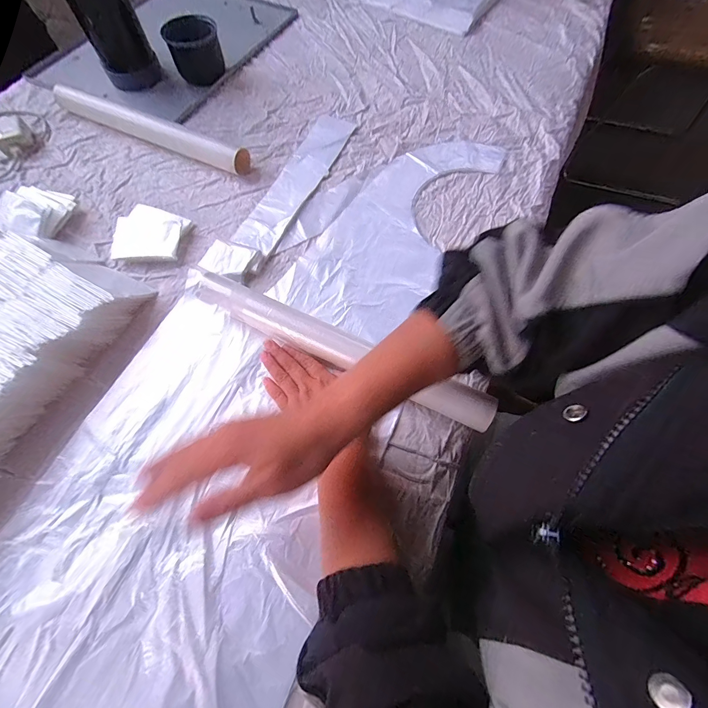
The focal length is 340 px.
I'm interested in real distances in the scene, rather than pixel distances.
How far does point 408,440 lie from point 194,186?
0.49 m

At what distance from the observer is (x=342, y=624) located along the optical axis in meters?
0.22

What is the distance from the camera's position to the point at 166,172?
1.779 ft

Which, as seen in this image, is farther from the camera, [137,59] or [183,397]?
[137,59]

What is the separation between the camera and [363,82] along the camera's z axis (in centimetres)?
62.6

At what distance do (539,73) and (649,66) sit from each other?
2.789 ft

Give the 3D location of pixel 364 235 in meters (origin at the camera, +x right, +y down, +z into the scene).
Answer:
(0.014, -0.166, 0.482)

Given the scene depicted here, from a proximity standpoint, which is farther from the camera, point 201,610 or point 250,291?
point 250,291

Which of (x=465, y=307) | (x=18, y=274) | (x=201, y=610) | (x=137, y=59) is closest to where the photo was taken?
(x=465, y=307)

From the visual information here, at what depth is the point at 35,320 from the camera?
1.195 ft

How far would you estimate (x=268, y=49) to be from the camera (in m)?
0.68

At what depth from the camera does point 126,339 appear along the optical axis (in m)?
0.42

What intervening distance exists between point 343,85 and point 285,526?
72.2cm

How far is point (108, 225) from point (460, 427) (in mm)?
554

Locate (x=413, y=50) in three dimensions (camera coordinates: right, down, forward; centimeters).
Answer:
(11.6, -59.1, 67.0)

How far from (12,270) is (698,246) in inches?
24.36

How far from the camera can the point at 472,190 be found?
1.709 ft

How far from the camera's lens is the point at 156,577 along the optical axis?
0.31m

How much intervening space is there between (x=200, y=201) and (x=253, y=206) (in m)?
0.08

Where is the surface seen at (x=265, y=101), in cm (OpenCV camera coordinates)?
(-15.8, -44.8, 61.1)

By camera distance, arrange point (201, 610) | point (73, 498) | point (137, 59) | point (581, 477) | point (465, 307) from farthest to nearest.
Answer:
1. point (137, 59)
2. point (73, 498)
3. point (201, 610)
4. point (465, 307)
5. point (581, 477)

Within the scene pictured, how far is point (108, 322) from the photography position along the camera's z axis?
402mm
